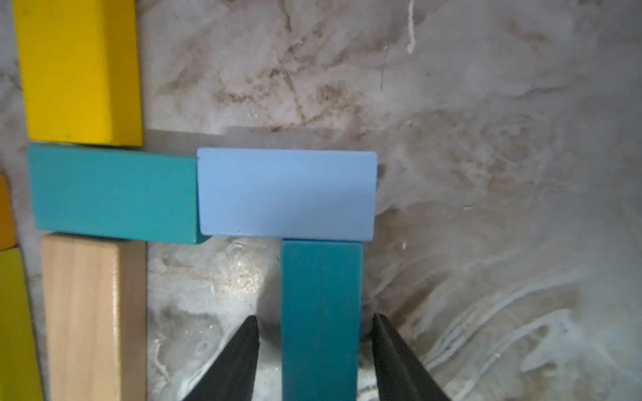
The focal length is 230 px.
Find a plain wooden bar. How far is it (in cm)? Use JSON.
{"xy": [94, 272], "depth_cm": 8.3}
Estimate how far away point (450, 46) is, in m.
0.081
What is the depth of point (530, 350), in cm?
9.6
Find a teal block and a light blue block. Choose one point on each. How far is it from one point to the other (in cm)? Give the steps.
Teal block: pixel (103, 192), depth ~ 7.8 cm
Light blue block: pixel (268, 192), depth ~ 7.6 cm
Offset across the image ~ 5.7 cm
Depth offset = 7.8 - 7.6 = 0.2 cm
Straight-line distance = sqrt(offset across the image**2 + depth offset**2) = sqrt(5.7**2 + 0.2**2) = 5.7 cm
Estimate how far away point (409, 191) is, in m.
0.089
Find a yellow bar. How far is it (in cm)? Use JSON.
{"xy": [77, 36], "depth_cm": 7.1}
